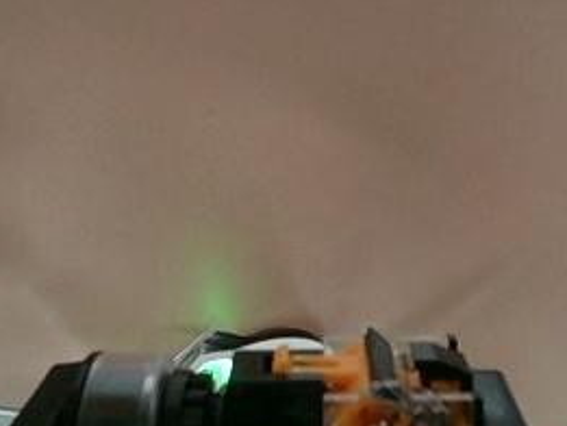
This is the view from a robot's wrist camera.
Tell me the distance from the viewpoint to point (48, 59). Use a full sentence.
The z-distance from the camera to point (48, 59) is 55.6 cm.
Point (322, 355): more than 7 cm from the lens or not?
Yes
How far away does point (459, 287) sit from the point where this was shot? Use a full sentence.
In camera coordinates, point (459, 287) has a depth of 92.3 cm.
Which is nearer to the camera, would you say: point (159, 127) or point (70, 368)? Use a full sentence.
Comparing point (159, 127) with point (70, 368), the nearer to the camera is point (70, 368).
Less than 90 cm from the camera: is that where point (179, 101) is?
Yes
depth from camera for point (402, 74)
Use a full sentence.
Point (402, 74) appears at a camera distance of 64.2 cm.
